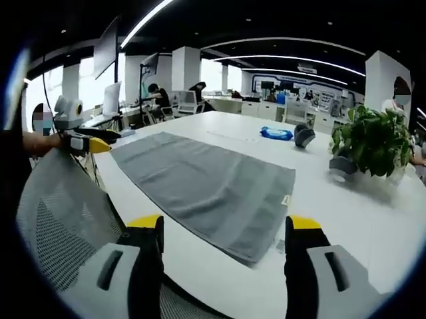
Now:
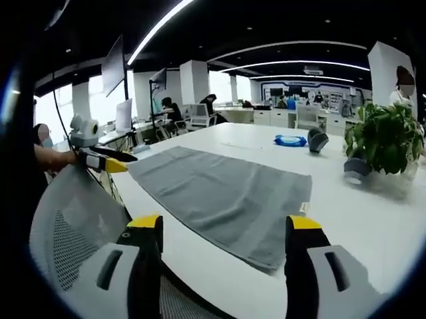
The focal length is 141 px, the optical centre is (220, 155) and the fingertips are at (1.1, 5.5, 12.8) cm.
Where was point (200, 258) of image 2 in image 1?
[179, 247]
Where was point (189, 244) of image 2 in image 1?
[168, 233]
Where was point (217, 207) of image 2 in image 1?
[198, 195]
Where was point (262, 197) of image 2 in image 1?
[244, 188]
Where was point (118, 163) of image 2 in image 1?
[101, 142]
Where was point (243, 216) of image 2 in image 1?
[223, 207]
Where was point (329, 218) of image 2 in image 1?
[313, 213]
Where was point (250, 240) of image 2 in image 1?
[230, 231]
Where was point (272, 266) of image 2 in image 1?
[253, 259]
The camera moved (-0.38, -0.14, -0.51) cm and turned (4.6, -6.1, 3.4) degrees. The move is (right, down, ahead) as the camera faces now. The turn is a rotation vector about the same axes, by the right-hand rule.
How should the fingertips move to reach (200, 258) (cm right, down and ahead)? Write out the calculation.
Match in image 1: (179, 247)
Lens distortion: too large to triangulate
Estimated depth ≈ 19.2 cm
Right of the camera ≈ -3.4 cm
Down from the camera ≈ 17.7 cm
From the fingertips = (right, down, depth) − fingertips = (-3.4, 17.7, 19.2) − (1.1, 5.5, 12.8) = (-4.5, 12.2, 6.4) cm
Between the fingers? no
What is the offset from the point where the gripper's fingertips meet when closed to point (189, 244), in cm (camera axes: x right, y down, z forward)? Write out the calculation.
Match in image 1: (168, 233)
Lens distortion: too large to triangulate
Estimated depth ≈ 21.9 cm
Right of the camera ≈ -5.8 cm
Down from the camera ≈ 16.8 cm
From the fingertips = (right, down, depth) − fingertips = (-5.8, 16.8, 21.9) − (1.1, 5.5, 12.8) = (-6.9, 11.3, 9.1) cm
Between the fingers? no
